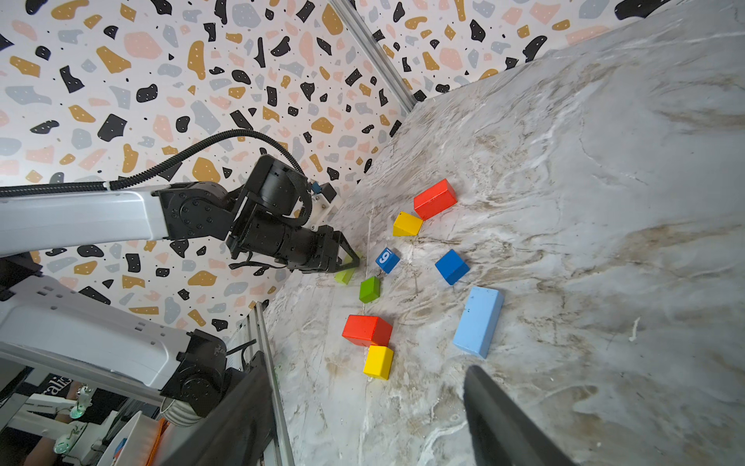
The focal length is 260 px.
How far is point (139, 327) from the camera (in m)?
0.363
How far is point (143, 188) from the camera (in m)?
0.319
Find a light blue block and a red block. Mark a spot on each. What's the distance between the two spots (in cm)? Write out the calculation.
Light blue block: at (477, 326), depth ≈ 24.8 cm
Red block: at (435, 199), depth ≈ 39.8 cm
Difference in the image plane ≈ 12.9 cm
Depth difference = 39.8 - 24.8 = 15.0 cm
Distance = √(difference in the image plane² + depth difference²) = √(12.9² + 15.0²) = 19.8 cm
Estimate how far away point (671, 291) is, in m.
0.182
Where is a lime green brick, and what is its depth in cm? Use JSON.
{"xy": [371, 285], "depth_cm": 40.0}
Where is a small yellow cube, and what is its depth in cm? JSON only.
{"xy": [378, 361], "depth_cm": 30.5}
